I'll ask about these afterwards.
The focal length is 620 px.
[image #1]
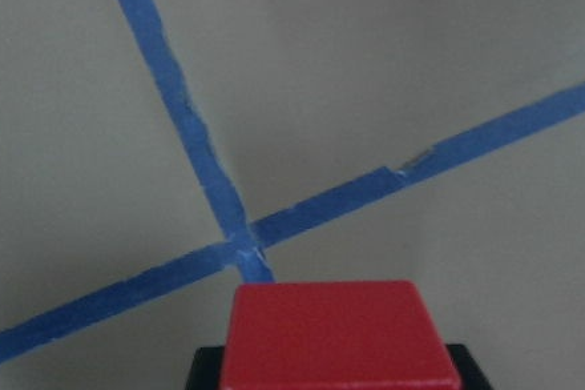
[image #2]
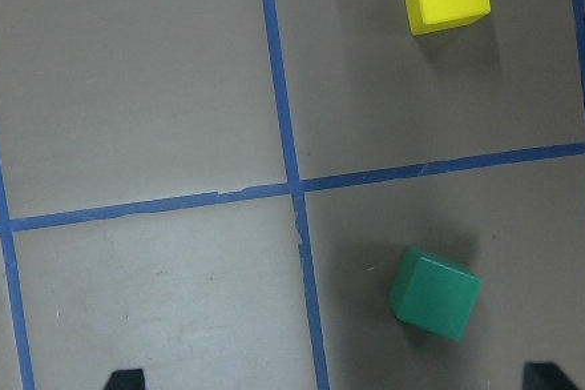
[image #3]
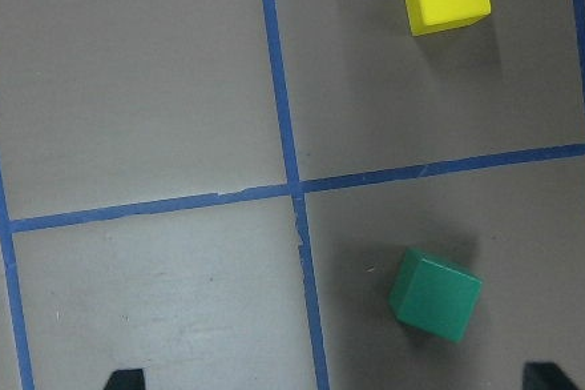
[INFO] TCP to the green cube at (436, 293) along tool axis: 27.9 centimetres.
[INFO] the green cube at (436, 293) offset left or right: 9.7 centimetres right.
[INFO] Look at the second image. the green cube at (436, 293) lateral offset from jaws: 9.8 centimetres right.
